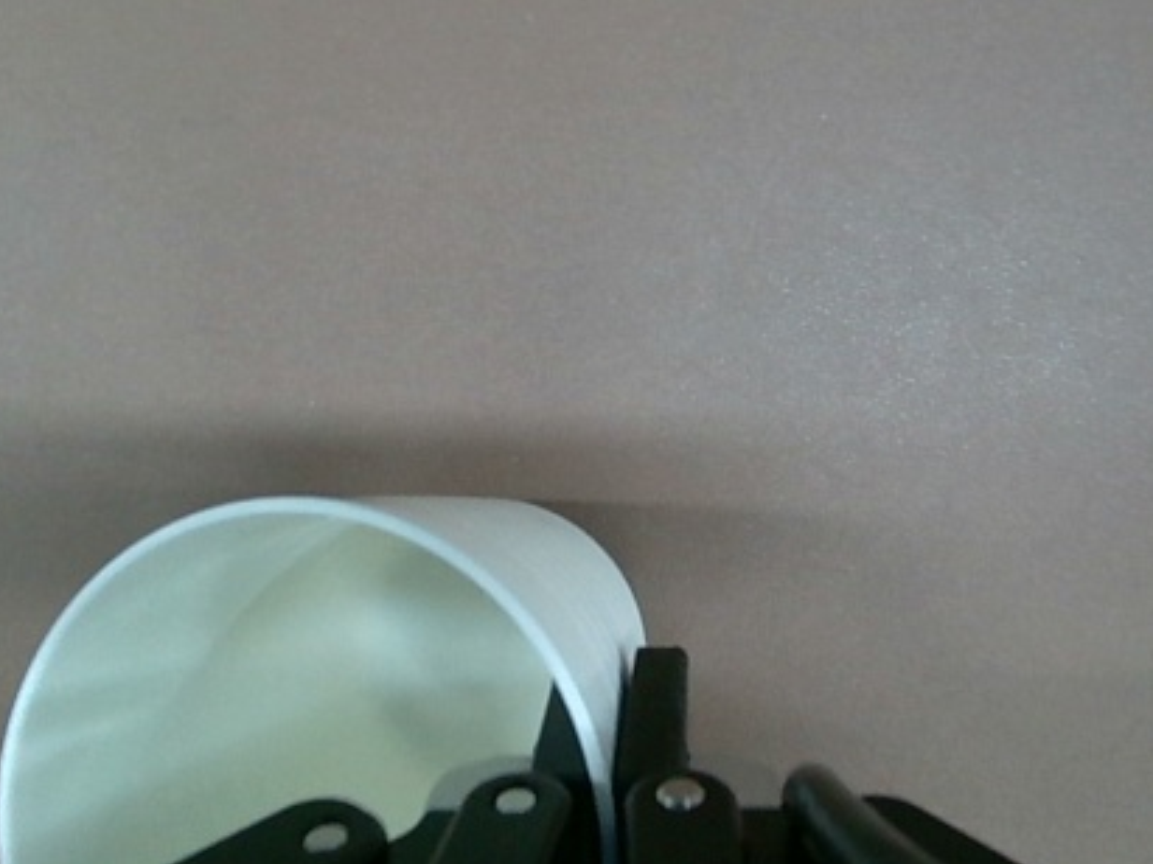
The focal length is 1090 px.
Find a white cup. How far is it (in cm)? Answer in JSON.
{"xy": [276, 655], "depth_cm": 19.1}
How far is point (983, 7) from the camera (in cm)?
21.6
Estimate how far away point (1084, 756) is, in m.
0.204
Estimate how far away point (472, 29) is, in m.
0.213
